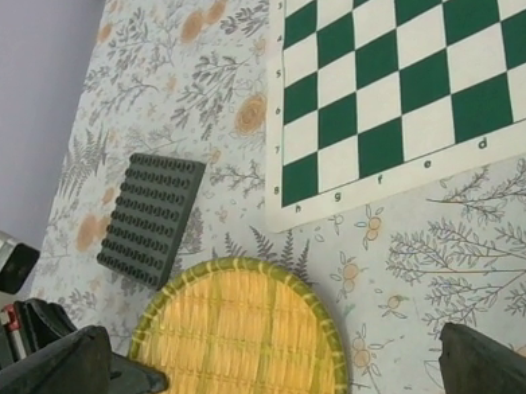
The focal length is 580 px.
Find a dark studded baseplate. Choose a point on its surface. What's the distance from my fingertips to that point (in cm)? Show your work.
Where the fingertips would meet: at (274, 339), depth ≈ 14.9 cm
Dark studded baseplate: at (163, 179), depth ≈ 57.5 cm
Forward = object depth − fingertip depth = 57.5 − 14.9 = 42.6 cm
Right of the fingertips ≈ -11.2 cm
Down from the fingertips ≈ -10.5 cm
Distance = √(forward² + right² + down²) = √(42.6² + (-11.2)² + (-10.5)²) = 45.3 cm
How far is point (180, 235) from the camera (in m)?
0.546
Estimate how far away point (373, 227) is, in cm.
39.6
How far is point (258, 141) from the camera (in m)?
0.502
